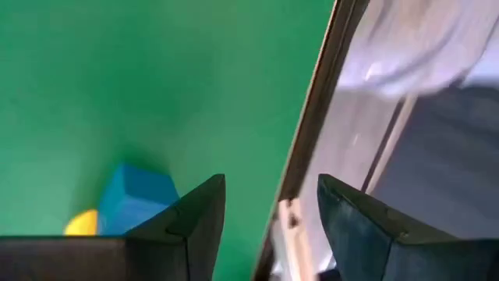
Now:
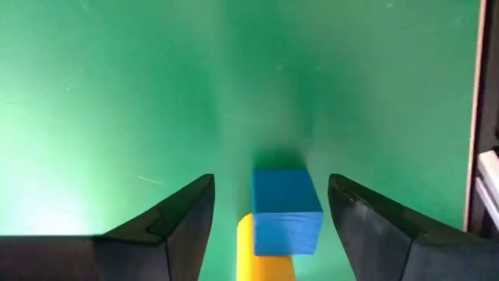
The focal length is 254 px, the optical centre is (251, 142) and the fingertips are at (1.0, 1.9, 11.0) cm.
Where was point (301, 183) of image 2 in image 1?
[164, 184]
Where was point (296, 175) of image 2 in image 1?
[159, 176]
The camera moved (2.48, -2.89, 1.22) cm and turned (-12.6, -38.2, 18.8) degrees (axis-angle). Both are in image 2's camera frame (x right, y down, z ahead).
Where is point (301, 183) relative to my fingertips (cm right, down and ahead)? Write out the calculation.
Same point in image 1: (164, 184)
Lens distortion: small
Without the rotation = (164, 184) rotated by (12.6, 38.2, -18.8) degrees = (346, 124)
Disparity in y = 124 − 183 = -59 px
Pixels from centre = 124 − 142 = -18 px
Depth = (focal length × move down − pixels from centre × move ahead) / disparity = (254 × (-2.89) − (-18) × 1.22) / (-59) = (-734.06 − (-21.96)) / (-59) = -712.1 / (-59) = 12.1 cm
Right of the camera = (x − centre x) × depth / focal length = (301 − 251) × 12.1 / 254 = 2.4 cm
Down from the camera = (y − centre y) × depth / focal length = (183 − 142) × 12.1 / 254 = 2.0 cm
Offset = (right, down, depth) − fingertips = (2.4, 2.0, 12.1) − (1.0, 1.9, 11.0) = (1.4, 0.1, 1.1) cm
Between the fingers? maybe
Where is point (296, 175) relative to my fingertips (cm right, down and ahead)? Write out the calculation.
Same point in image 1: (159, 176)
Lens distortion: small
Without the rotation = (159, 176) rotated by (12.6, 38.2, -18.8) degrees = (339, 118)
Disparity in y = 118 − 175 = -57 px
Pixels from centre = 118 − 142 = -24 px
Depth = (focal length × move down − pixels from centre × move ahead) / disparity = (254 × (-2.89) − (-24) × 1.22) / (-57) = (-734.06 − (-29.28)) / (-57) = -704.78 / (-57) = 12.4 cm
Right of the camera = (x − centre x) × depth / focal length = (296 − 251) × 12.4 / 254 = 2.2 cm
Down from the camera = (y − centre y) × depth / focal length = (175 − 142) × 12.4 / 254 = 1.6 cm
Offset = (right, down, depth) − fingertips = (2.2, 1.6, 12.4) − (1.0, 1.9, 11.0) = (1.2, -0.3, 1.4) cm
Between the fingers? maybe
